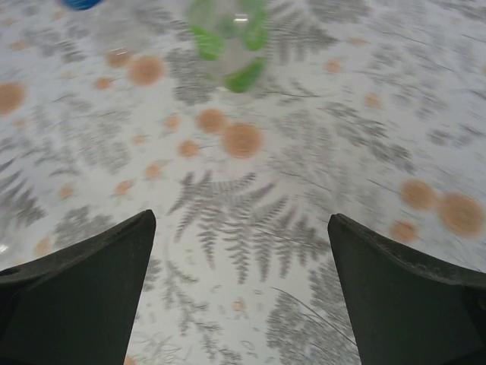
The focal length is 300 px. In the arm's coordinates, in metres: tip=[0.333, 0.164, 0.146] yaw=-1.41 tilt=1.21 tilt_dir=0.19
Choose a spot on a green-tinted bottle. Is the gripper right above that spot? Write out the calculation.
Green-tinted bottle: pixel (228, 38)
Spot straight below the gripper: (255, 250)
Offset right in the picture: about -0.021 m
Offset up in the picture: about 0.199 m
Picture right, in the arm's axes = (cos(yaw), sin(yaw)) = (cos(-1.41), sin(-1.41)) = (0.160, -0.987)
Picture up, in the arm's axes = (-sin(yaw), cos(yaw)) = (0.987, 0.160)
Move = offset right * picture right + offset up * picture up = -0.021 * (0.160, -0.987) + 0.199 * (0.987, 0.160) = (0.193, 0.053) m
New position = tip + move = (0.333, 0.164) + (0.193, 0.053) = (0.526, 0.217) m
Distance to move = sqrt(0.193^2 + 0.053^2) = 0.200 m
Lined up (within 0.02 m)? 0.200 >= 0.02, so no
